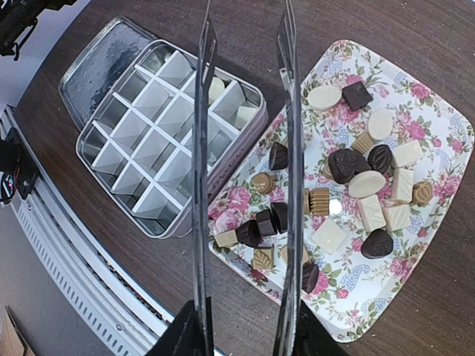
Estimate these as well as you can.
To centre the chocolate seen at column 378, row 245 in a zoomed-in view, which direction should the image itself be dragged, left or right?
left
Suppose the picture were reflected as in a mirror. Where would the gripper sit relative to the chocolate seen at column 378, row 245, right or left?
right
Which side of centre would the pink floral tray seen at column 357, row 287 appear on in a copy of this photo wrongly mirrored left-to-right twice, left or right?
right
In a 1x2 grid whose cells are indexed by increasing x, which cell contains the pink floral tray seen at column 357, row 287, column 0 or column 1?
column 1
